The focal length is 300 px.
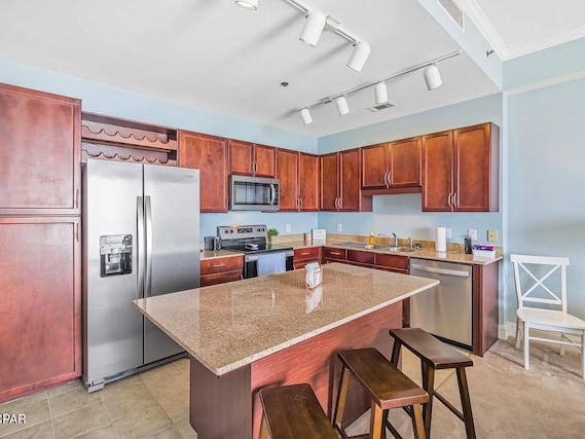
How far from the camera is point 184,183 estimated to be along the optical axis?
2792mm

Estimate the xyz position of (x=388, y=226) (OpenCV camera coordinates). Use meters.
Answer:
(1.33, 0.10, 4.30)

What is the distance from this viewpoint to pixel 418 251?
373cm

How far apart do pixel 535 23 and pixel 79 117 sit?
391 cm

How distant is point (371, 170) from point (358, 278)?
2.25 m

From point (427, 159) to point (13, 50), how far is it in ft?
13.1

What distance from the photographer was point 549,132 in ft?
10.3

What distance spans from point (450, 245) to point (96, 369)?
3778 mm

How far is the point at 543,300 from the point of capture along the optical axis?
293 cm

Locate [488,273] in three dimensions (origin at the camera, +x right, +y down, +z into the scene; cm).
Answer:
(193, 54, 307)

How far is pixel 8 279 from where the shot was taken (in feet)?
6.83

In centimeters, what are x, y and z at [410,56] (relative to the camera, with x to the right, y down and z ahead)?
(94, -131, 247)

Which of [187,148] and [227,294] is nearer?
[227,294]

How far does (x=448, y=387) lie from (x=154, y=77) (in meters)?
3.67

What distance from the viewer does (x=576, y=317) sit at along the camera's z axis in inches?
117

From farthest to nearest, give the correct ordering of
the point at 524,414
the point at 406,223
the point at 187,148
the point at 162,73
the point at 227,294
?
the point at 406,223 > the point at 187,148 > the point at 162,73 > the point at 524,414 > the point at 227,294

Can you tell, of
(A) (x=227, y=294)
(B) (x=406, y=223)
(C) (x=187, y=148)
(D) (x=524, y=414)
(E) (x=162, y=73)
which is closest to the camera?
(A) (x=227, y=294)

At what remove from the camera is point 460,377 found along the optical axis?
5.42 ft

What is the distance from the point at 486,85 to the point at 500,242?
164 centimetres

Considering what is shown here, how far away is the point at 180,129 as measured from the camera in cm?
339

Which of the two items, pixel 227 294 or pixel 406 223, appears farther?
pixel 406 223

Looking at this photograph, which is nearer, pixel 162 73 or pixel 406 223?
pixel 162 73

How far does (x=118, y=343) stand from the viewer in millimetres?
2401
